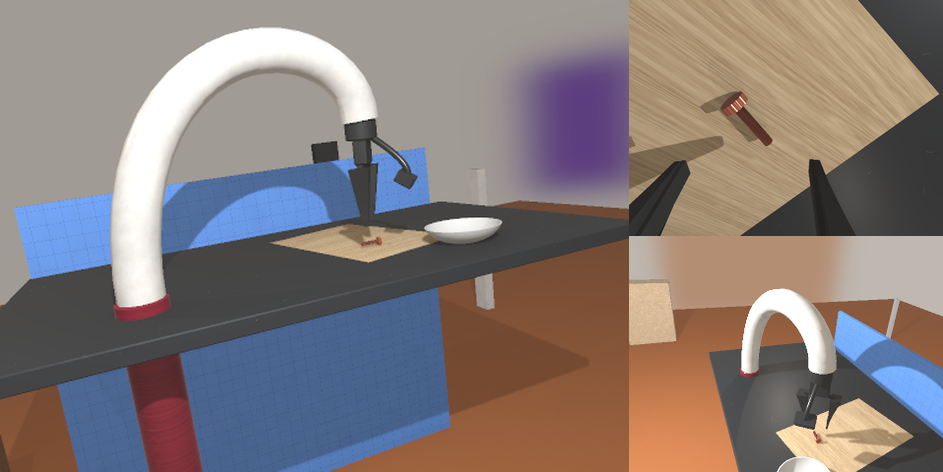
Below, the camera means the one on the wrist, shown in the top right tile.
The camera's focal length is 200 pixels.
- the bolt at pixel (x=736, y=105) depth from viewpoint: 5.2 inches.
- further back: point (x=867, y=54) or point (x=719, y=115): Point (x=719, y=115).
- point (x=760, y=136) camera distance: 6.0 inches.
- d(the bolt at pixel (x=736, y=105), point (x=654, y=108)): 2.9 inches.
